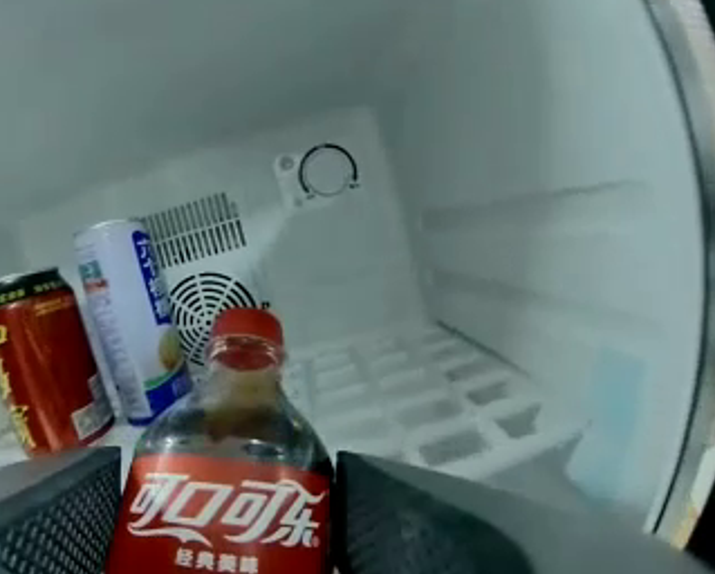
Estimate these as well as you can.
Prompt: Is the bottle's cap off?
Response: No, it's on.

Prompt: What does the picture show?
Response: A gripper holds a red-capped Coca-Cola bottle inside a white fridge, with a red can and a blue and white can to the left.

Prompt: As seen in the photo, which lies farther from the camera: the point at 491,250 or the point at 474,45?
Response: The point at 491,250

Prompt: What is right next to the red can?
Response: A blue and white can.

Prompt: how far away is the blue-white can at 122,319 from the camera in this shot
Response: Approx. 17 centimetres

